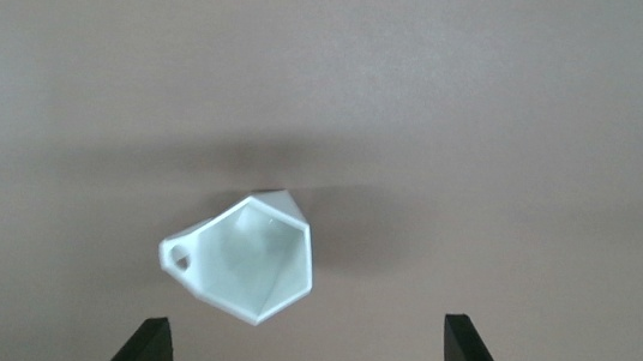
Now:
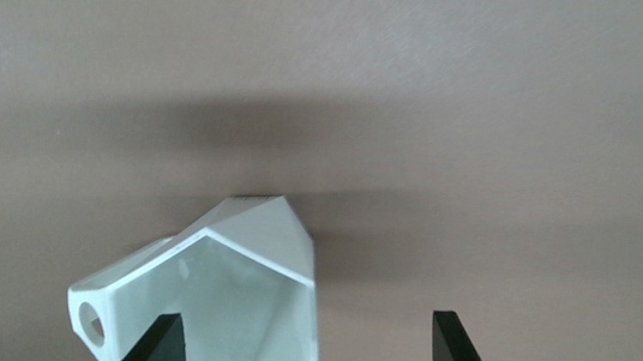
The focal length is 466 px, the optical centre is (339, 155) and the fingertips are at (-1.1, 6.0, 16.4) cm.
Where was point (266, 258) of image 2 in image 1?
[285, 214]
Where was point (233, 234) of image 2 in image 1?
[264, 201]
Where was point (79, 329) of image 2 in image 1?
[169, 263]
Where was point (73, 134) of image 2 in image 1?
[143, 153]
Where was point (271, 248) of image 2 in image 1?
[286, 210]
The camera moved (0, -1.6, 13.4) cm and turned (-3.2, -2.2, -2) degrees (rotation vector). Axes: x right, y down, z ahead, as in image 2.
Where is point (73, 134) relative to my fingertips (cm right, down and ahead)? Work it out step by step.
Match in image 1: (143, 153)
Lens distortion: small
Corrected for the turn = (143, 153) rotated by (3.2, 2.2, 2) degrees = (164, 121)
Disparity in x = 164 - 73 = 91 px
Pixels from centre = 164 - 339 = -175 px
Depth = (focal length * move right - pixels from centre * move ahead) / disparity = (466 * 0 - (-175) * 13.4) / 91 = (0 - (-2345)) / 91 = 2345 / 91 = 25.8 cm
Right of the camera = (x - centre x) * depth / focal length = (73 - 339) * 25.8 / 466 = -14.7 cm
Down from the camera = (y - centre y) * depth / focal length = (134 - 155) * 25.8 / 466 = -1.2 cm
Offset = (right, down, depth) - fingertips = (-14.7, -1.2, 25.8) - (-1.1, 6.0, 16.4) = (-13.6, -7.2, 9.4) cm
If I closed now, would that point be between the fingertips? no
